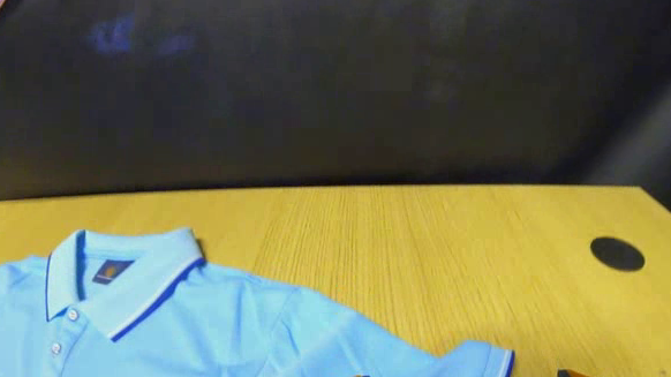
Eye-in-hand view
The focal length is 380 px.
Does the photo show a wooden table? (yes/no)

yes

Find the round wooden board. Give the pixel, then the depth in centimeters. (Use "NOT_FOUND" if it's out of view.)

NOT_FOUND

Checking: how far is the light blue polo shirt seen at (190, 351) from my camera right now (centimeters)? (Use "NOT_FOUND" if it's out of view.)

18.5 cm

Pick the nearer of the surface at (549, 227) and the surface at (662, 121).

the surface at (549, 227)

